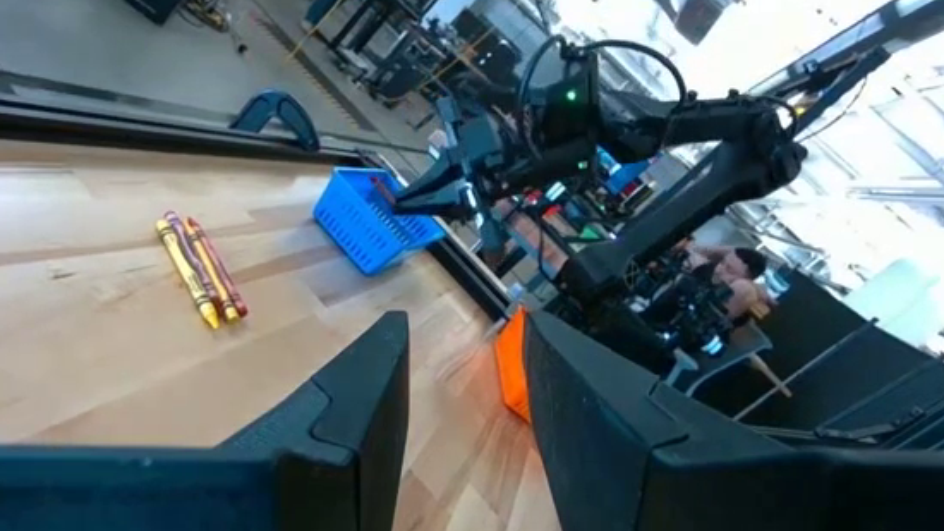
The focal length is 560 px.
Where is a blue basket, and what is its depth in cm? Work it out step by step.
Position in the image: (378, 236)
Edge pixels: (332, 177), (406, 253)
Apparent size = √((406 - 332)² + (253 - 177)²) = 106 px
Actual size ≈ 10.7 cm
Distance = focal length × actual size / apparent size = 560 × 10.7 / 106 = 56.5 cm
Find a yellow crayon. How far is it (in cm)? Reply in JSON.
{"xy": [165, 231], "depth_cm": 38.1}
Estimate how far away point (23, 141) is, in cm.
34.7
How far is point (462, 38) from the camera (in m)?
4.82
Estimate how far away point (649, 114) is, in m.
0.57
